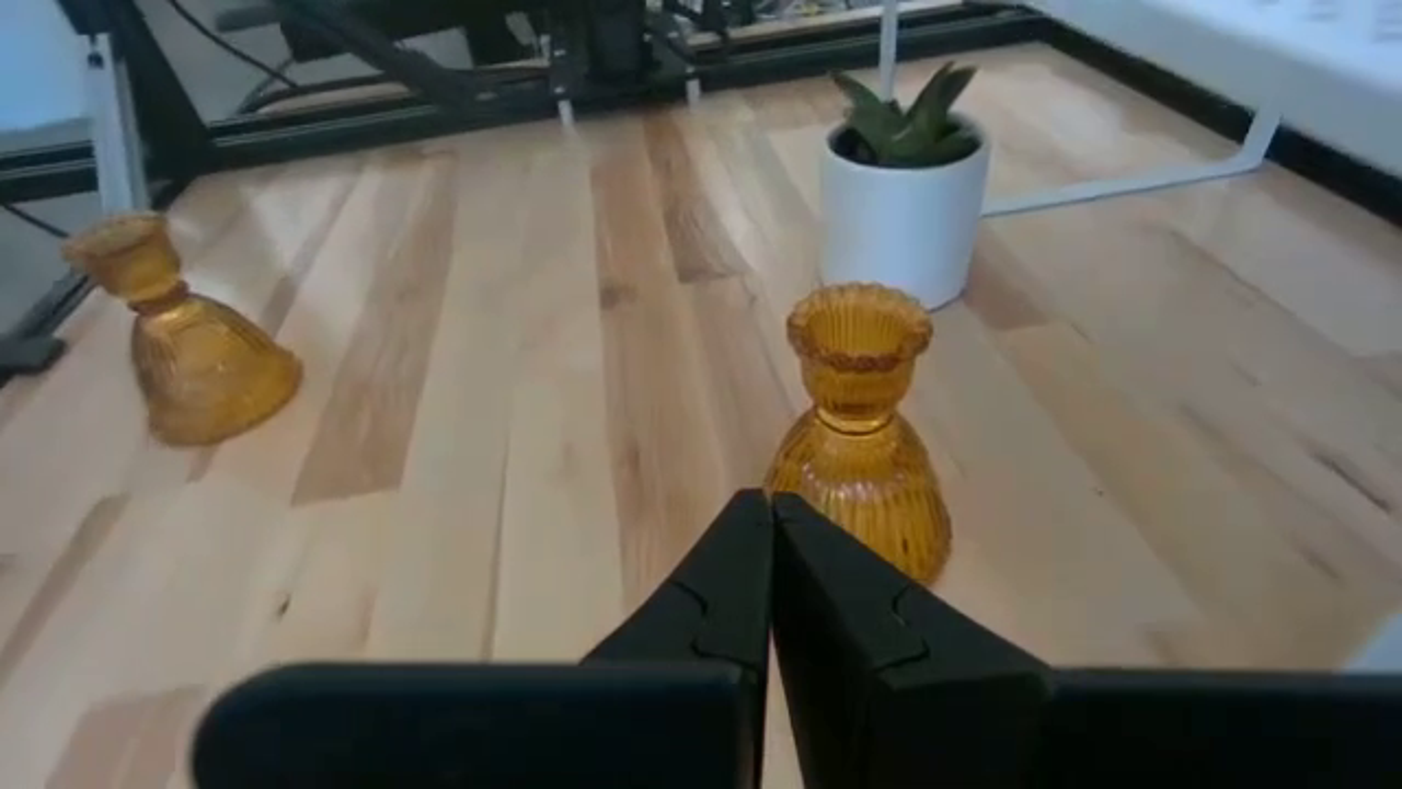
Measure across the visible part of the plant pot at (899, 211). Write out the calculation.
Physical size ≈ 6.9 cm
Edge pixels: (824, 211), (980, 211)
Size in pixels = 980 − 824 = 156 px
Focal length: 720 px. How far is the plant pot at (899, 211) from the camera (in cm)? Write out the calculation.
Distance = focal length × physical size ÷ size in pixels = 720 × 6.9 ÷ 156 = 31.8 cm
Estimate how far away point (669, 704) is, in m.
0.035
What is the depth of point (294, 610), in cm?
24.7
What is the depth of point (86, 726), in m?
0.221
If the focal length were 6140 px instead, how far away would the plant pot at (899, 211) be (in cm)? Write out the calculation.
Distance = focal length × physical size ÷ size in pixels = 6140 × 6.9 ÷ 156 = 271.6 cm
